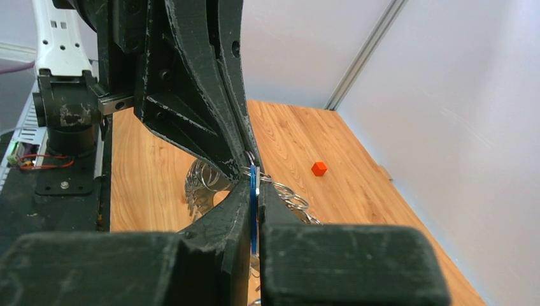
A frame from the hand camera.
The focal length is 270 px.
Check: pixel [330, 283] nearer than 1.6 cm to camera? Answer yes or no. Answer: no
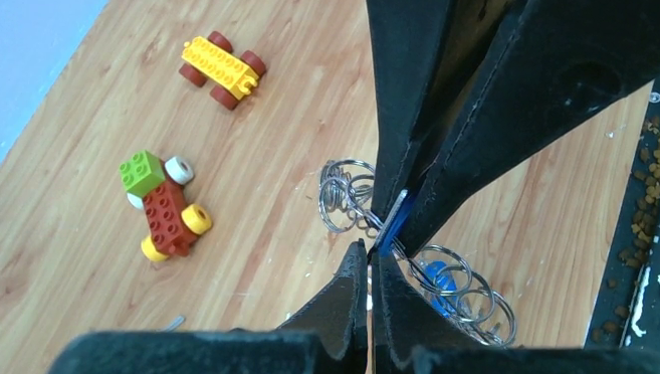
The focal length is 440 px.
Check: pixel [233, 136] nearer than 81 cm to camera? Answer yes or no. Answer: yes
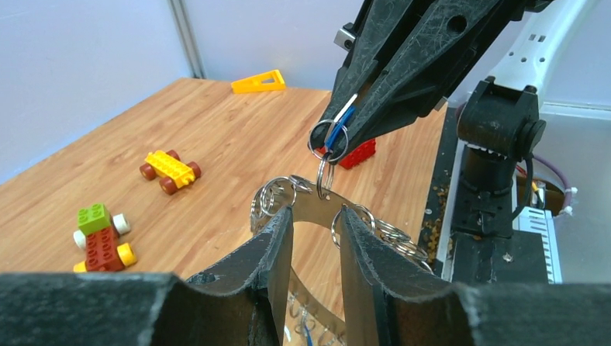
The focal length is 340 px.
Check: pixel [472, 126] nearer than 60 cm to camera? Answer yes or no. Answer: yes
